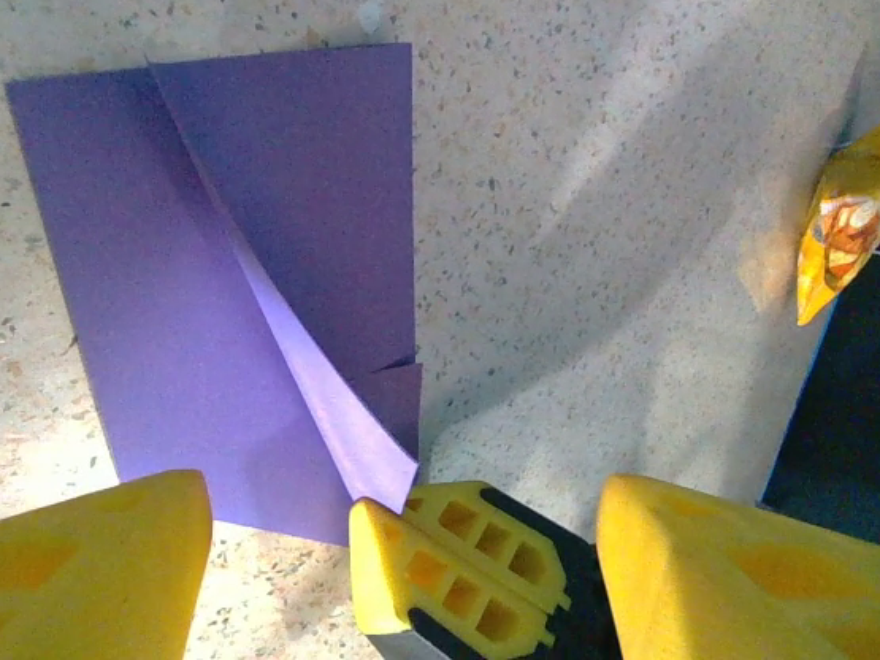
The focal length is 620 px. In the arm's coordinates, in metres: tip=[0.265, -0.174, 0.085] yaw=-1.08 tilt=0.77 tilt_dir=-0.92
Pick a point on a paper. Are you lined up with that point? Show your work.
Paper: pixel (225, 199)
Spot straight below the gripper: (178, 339)
Offset right in the image ≈ 0.016 m
Offset up in the image ≈ 0.031 m
Image right, in the arm's axes = (cos(yaw), sin(yaw)) = (cos(-1.08), sin(-1.08)) = (0.471, -0.882)
Image up, in the arm's axes = (-sin(yaw), cos(yaw)) = (0.882, 0.471)
Move = offset right * image right + offset up * image up = 0.016 * (0.471, -0.882) + 0.031 * (0.882, 0.471) = (0.035, 0.000) m
New position = tip + move = (0.265, -0.174) + (0.035, 0.000) = (0.300, -0.174) m
Length of the move = sqrt(0.035^2 + 0.000^2) = 0.035 m
Lined up (within 0.02 m)? 0.035 >= 0.02, so no
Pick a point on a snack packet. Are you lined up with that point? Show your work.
Snack packet: pixel (857, 200)
Spot straight below the gripper: (178, 339)
Offset right in the image ≈ 0.441 m
Offset up in the image ≈ -0.034 m (measured parallel to the ground, though from here the point appears above the landing spot)
Image right, in the arm's axes = (cos(yaw), sin(yaw)) = (cos(-1.08), sin(-1.08)) = (0.471, -0.882)
Image up, in the arm's axes = (-sin(yaw), cos(yaw)) = (0.882, 0.471)
Move = offset right * image right + offset up * image up = 0.441 * (0.471, -0.882) + (-0.034) * (0.882, 0.471) = (0.178, -0.405) m
New position = tip + move = (0.265, -0.174) + (0.178, -0.405) = (0.443, -0.579) m
Length of the move = sqrt(0.178^2 + (-0.405)^2) = 0.442 m
Lined up (within 0.02 m)? 0.442 >= 0.02, so no
